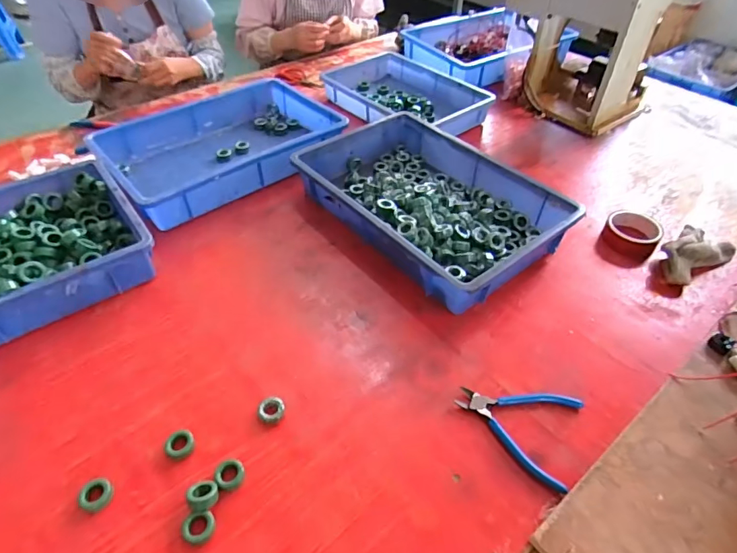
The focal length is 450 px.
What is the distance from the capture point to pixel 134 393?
56.6 centimetres

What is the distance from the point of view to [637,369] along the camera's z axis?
1.956 feet

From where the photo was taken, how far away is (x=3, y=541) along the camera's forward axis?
0.454 meters

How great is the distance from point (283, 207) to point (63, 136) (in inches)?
22.54

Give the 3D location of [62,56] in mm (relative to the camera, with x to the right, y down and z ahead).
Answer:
(-815, -588, 1213)

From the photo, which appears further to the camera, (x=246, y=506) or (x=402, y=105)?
(x=402, y=105)

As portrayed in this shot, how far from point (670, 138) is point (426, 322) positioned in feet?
2.669

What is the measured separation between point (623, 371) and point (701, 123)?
0.833 meters

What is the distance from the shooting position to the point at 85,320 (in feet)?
2.141

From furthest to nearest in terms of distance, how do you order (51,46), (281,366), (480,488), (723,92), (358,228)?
1. (723,92)
2. (51,46)
3. (358,228)
4. (281,366)
5. (480,488)

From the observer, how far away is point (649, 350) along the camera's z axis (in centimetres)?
62.2

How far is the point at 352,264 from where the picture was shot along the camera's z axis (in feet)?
2.403

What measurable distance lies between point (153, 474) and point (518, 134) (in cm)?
99.1

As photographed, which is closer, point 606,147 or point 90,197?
point 90,197

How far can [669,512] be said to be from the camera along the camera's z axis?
1.523ft

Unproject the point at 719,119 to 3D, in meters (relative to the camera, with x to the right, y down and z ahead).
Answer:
(0.853, -0.382, 1.086)

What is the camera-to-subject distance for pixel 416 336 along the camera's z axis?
2.074ft

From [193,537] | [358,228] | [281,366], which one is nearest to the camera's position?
[193,537]

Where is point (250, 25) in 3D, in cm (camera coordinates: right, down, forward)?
(-36.0, -76.7, 138.4)

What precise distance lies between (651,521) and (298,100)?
0.970 m

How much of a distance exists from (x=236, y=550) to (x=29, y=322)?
428 mm

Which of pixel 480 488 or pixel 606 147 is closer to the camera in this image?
pixel 480 488

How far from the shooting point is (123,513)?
0.470 metres
